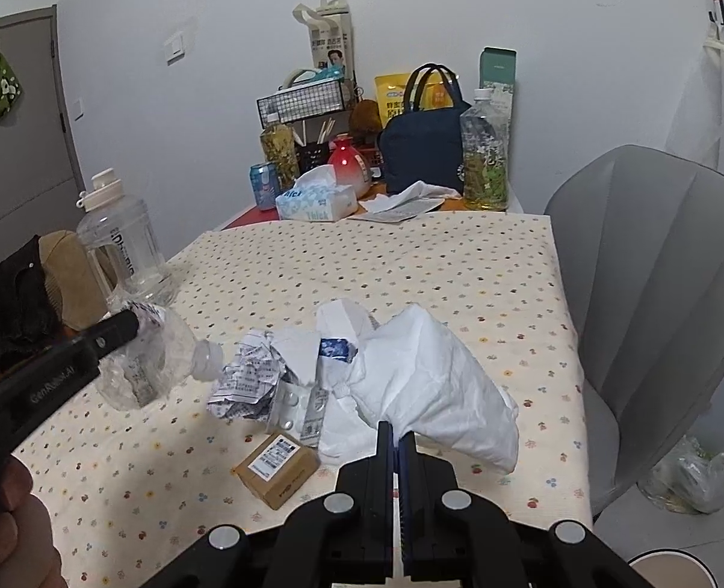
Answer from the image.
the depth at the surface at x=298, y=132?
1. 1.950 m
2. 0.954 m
2. 0.954 m
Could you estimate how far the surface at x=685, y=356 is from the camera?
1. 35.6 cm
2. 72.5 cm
1. 35.6 cm
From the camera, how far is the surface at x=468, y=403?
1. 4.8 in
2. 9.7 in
1. 4.8 in
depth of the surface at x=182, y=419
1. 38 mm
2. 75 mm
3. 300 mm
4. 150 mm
3. 300 mm
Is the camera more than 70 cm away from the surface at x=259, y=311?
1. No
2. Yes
1. No
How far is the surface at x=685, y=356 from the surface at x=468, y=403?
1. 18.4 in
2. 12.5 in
1. 18.4 in
